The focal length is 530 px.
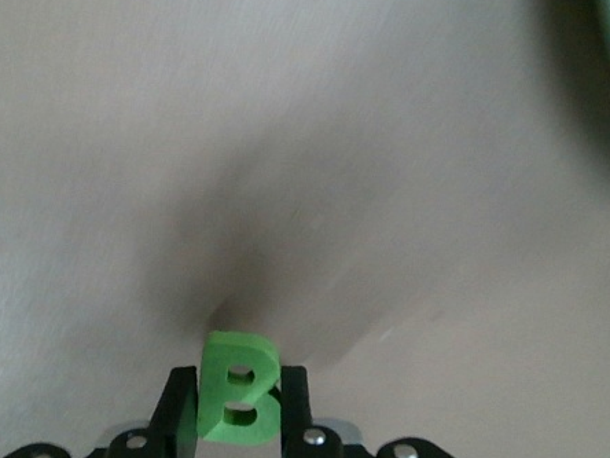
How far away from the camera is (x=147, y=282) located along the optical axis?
162 mm

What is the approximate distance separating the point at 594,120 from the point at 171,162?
0.131m

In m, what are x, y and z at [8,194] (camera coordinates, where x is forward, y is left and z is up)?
(0.150, 0.087, 0.010)

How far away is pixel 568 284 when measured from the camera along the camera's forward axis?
0.597 feet

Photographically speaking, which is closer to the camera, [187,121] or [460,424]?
[187,121]

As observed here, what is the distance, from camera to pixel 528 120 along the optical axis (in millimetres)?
165

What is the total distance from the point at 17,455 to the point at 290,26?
12.6 cm

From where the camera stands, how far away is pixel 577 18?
0.522 feet

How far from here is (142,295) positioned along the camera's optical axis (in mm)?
163

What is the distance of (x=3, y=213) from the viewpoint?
0.495 ft

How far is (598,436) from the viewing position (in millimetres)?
200

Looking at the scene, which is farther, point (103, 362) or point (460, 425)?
point (460, 425)

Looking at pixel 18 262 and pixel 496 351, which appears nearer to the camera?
pixel 18 262

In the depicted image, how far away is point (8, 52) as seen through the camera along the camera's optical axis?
0.140 meters

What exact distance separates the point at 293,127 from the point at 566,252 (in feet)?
0.325

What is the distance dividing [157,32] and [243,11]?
0.025 m

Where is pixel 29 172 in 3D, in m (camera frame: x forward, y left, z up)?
(0.149, 0.080, 0.016)

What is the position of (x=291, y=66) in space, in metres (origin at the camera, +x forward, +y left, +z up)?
(0.152, 0.004, 0.047)

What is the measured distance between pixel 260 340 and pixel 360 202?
0.051 m

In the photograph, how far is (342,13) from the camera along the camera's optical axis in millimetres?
150

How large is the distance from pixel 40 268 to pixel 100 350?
0.104ft
